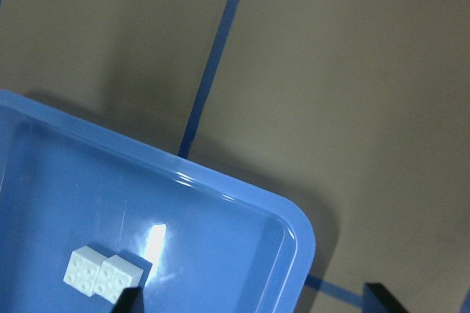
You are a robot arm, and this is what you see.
The white block seen at (86, 261) is located 214 mm from the end effector's fingertips.
